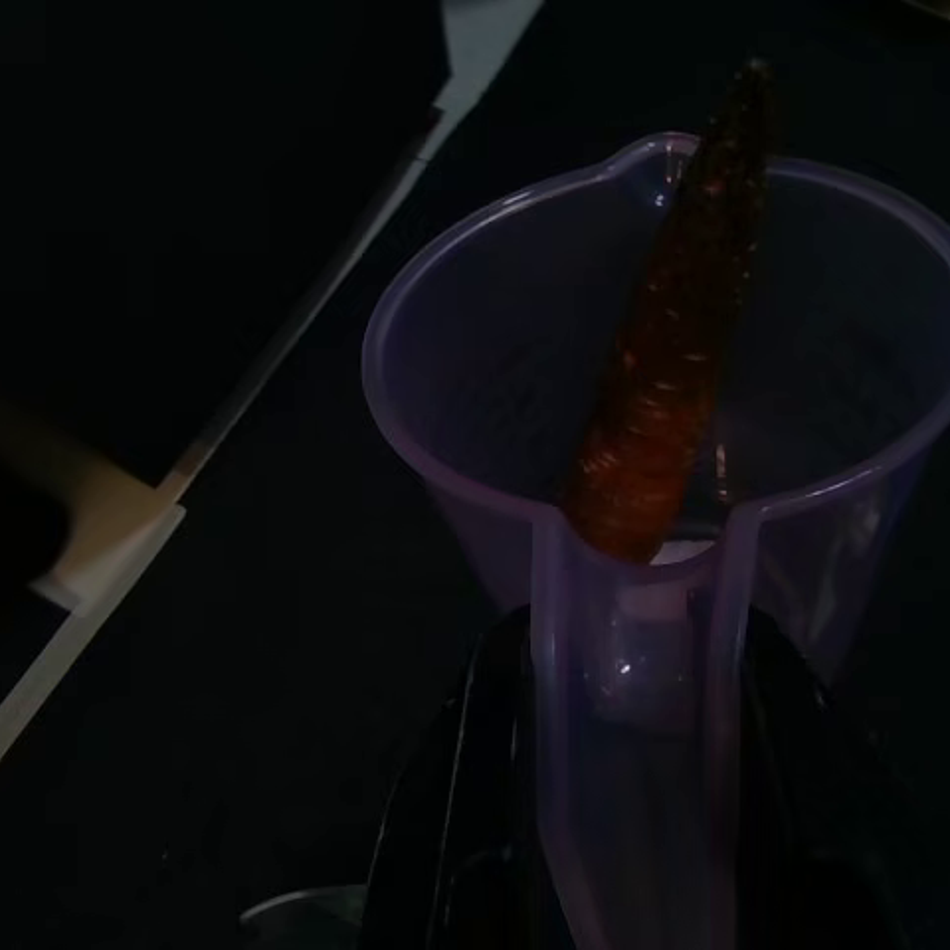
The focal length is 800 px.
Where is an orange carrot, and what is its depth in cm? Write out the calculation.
Position in the image: (671, 337)
Edges: (634, 292), (733, 325)
Size in pixels = √((733 − 634)² + (325 − 292)²) = 104 px
True size ≈ 1.5 cm
Distance = focal length × true size ÷ size in pixels = 800 × 1.5 ÷ 104 = 11.5 cm
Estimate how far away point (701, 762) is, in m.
0.093
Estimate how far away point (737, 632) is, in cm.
8.4
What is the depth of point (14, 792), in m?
0.612
